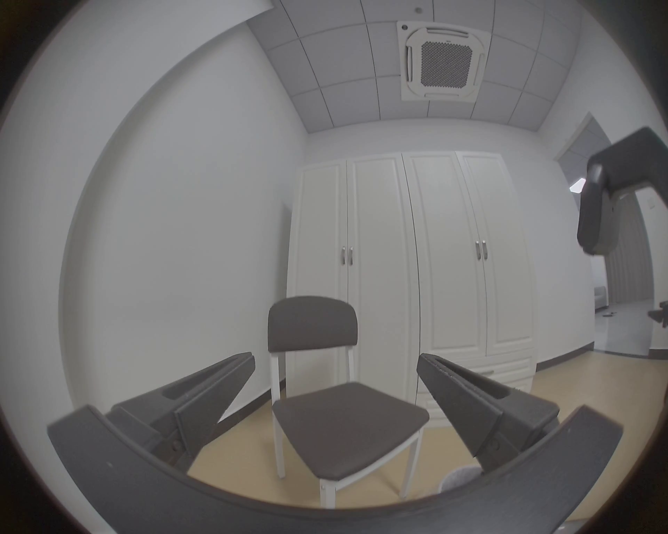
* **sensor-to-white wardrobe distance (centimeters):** 94.4
